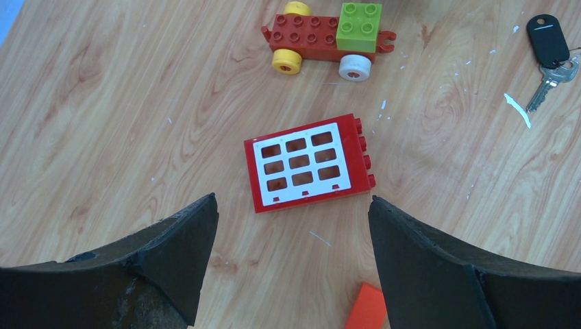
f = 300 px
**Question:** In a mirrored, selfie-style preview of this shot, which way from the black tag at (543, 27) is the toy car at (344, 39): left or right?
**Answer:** Right.

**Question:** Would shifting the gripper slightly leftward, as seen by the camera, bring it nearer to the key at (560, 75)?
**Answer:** No.

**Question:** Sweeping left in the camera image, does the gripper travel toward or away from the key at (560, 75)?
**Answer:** Away from.

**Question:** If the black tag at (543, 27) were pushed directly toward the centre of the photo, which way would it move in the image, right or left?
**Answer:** Left.

